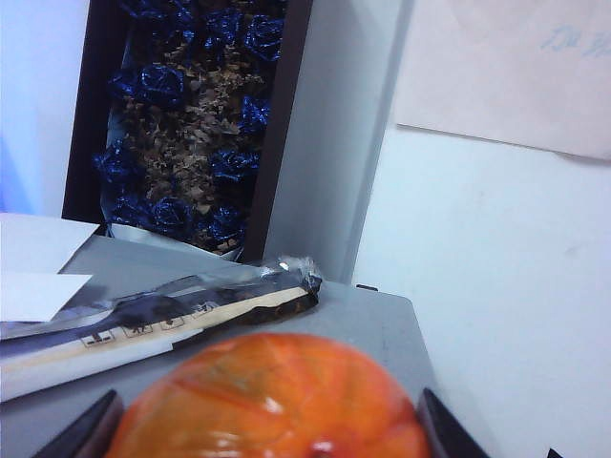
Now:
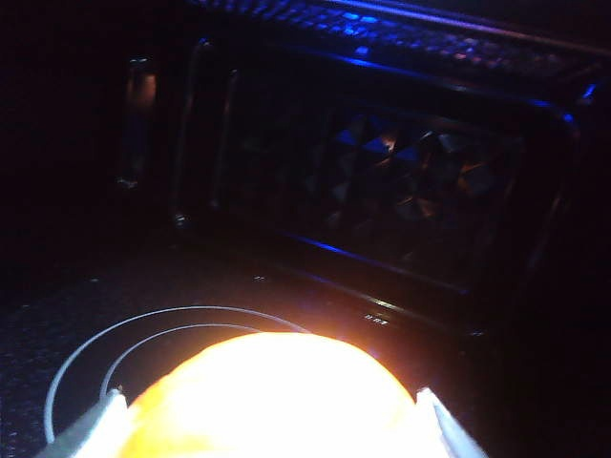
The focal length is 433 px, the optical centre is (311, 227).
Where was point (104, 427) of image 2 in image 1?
on the gripper
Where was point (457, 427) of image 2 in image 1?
on the gripper
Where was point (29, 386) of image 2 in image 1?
out of view
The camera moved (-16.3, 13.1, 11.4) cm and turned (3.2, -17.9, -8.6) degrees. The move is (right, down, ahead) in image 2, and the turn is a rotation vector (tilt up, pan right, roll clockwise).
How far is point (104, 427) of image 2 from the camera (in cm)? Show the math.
Same point in image 1: it moves with the camera, so can't triangulate
Estimated depth ~ 8.6 cm
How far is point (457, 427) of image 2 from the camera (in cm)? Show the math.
Same point in image 1: it moves with the camera, so can't triangulate
Estimated depth ~ 8.6 cm
